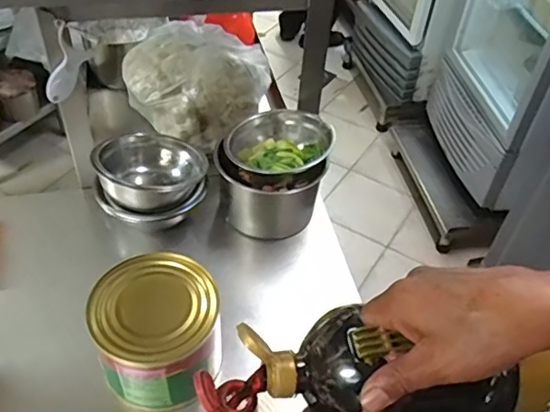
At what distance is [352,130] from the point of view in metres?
2.463

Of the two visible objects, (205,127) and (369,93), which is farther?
(369,93)

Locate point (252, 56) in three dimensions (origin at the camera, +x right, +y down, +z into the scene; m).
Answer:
(-0.045, -0.296, 1.110)

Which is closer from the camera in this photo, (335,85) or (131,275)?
(131,275)

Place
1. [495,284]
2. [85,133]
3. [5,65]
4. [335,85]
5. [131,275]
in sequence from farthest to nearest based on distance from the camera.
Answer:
[335,85] → [5,65] → [85,133] → [131,275] → [495,284]

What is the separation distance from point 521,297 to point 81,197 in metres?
0.808

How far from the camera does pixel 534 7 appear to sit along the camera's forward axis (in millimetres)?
1730

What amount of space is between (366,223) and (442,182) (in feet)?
1.036

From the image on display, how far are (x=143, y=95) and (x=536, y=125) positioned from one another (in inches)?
42.66

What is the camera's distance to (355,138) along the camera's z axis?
2434 mm

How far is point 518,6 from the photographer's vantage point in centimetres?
180.3

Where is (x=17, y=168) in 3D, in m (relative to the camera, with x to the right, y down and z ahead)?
(-1.013, -0.147, 2.173)

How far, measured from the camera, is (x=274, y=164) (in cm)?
86.0

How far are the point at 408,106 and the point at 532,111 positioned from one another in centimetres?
88.3

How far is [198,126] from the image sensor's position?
102.3 cm

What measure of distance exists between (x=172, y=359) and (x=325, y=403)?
26.3cm

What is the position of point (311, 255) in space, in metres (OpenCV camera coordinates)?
(0.057, 0.077, 0.876)

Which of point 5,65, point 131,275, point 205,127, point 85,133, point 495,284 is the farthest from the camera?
point 5,65

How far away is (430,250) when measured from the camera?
203.0 cm

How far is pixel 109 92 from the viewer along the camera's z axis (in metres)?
1.243

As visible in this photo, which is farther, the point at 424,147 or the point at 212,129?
the point at 424,147

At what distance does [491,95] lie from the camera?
1938 mm

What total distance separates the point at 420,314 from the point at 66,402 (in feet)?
1.640
